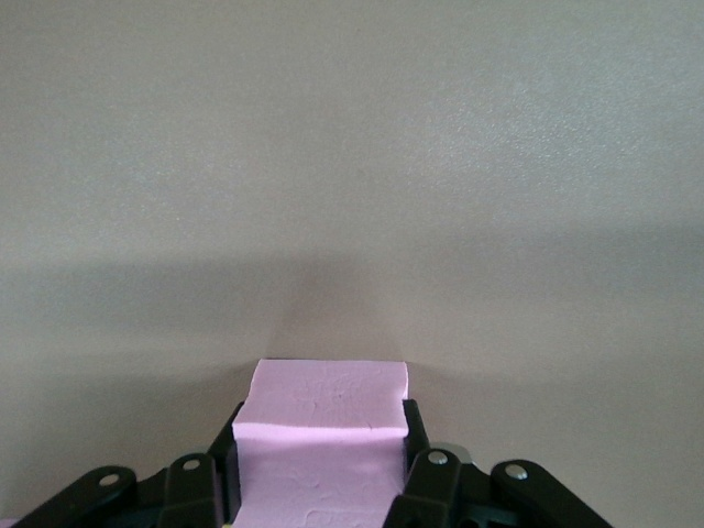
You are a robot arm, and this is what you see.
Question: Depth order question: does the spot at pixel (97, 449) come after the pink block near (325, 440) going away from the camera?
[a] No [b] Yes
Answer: [b]

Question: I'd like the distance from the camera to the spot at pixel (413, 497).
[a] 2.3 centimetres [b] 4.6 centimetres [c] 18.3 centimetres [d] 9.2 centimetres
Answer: [d]

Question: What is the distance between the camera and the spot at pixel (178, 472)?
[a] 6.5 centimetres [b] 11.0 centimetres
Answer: [b]

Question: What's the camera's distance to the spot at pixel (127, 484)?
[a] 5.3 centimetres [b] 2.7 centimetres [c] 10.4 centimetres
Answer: [c]

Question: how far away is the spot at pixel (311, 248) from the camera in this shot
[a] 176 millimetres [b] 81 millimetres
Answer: [a]

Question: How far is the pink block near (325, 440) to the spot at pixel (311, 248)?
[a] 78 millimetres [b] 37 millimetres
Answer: [a]

